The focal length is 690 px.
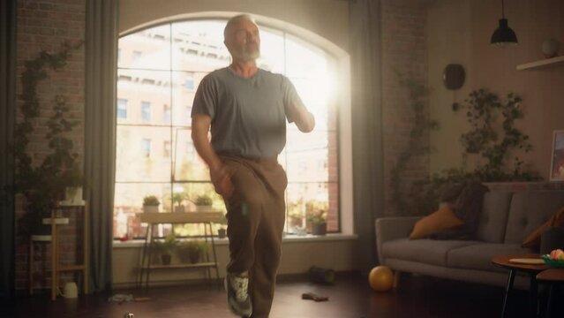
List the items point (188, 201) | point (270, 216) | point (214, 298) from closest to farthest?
point (270, 216) → point (214, 298) → point (188, 201)

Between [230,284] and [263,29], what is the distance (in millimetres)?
5308

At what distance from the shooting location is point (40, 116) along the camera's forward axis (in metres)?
6.53

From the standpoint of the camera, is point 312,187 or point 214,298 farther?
point 312,187

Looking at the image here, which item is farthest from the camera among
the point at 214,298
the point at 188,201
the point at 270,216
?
the point at 188,201

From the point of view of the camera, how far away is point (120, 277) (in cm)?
672

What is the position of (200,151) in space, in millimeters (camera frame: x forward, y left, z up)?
(2754, 325, 30)

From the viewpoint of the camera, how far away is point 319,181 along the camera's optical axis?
789 cm

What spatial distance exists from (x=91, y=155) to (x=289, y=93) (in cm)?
403

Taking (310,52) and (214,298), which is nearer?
(214,298)

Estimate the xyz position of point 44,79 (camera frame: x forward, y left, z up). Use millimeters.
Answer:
(6547, 2262, 761)

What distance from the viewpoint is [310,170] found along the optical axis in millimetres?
7848

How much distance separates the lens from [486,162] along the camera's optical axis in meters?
7.15

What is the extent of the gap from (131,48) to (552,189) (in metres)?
4.38

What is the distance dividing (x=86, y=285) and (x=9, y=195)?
3.57 feet

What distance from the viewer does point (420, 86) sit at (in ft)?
25.9

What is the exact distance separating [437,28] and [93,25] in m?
3.81

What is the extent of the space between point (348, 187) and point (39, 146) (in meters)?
3.33

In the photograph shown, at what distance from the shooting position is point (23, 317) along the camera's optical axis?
5098 mm

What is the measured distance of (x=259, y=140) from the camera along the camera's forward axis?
2875mm

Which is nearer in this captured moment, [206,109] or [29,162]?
[206,109]

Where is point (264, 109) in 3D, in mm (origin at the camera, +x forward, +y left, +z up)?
(2895, 74, 206)

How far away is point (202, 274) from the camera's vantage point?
22.9ft
